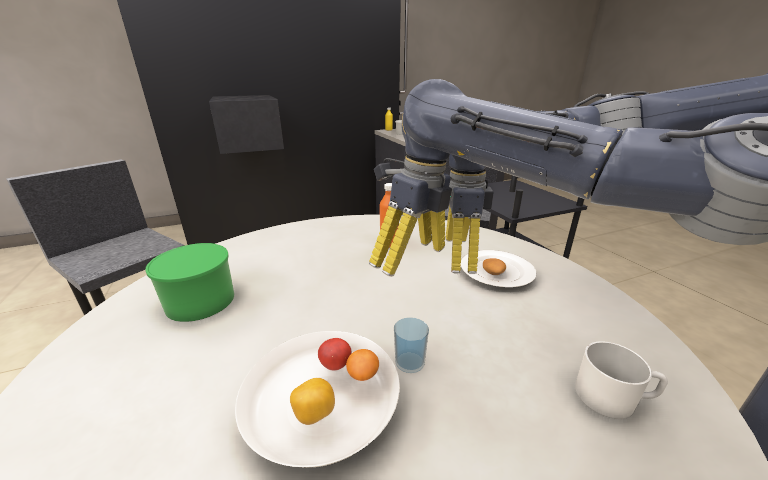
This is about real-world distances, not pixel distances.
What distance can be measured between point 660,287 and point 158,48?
364.3 centimetres

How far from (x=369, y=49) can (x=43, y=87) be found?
2.476 meters

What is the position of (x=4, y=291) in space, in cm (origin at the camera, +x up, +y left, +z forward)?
(-34.4, 253.6, 227.6)

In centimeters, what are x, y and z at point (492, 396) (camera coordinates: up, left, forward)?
(-29.5, -20.5, 64.2)

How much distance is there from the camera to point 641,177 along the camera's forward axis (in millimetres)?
332

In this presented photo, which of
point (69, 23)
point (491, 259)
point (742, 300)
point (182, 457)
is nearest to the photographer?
point (182, 457)

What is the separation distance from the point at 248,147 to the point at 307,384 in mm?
1913

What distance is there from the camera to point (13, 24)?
2.380 metres

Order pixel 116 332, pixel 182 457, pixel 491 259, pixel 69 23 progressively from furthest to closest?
pixel 69 23 > pixel 491 259 > pixel 116 332 > pixel 182 457

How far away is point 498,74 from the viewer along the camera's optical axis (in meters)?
3.955

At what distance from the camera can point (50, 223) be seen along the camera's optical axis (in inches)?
65.33

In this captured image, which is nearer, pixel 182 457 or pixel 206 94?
pixel 182 457

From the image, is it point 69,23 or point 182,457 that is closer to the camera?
point 182,457

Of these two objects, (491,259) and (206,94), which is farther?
(206,94)

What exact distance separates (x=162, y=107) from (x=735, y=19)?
15.777ft

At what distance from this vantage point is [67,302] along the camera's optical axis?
2163mm

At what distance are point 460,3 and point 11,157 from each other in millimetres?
4166

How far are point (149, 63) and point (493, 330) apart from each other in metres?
2.620

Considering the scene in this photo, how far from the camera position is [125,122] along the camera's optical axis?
9.300 feet

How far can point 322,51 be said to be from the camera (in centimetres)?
253.7

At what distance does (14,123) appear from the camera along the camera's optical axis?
8.479 ft

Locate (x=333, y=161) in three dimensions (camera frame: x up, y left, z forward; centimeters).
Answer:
(67.0, 43.1, 290.7)

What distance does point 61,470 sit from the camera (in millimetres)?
525
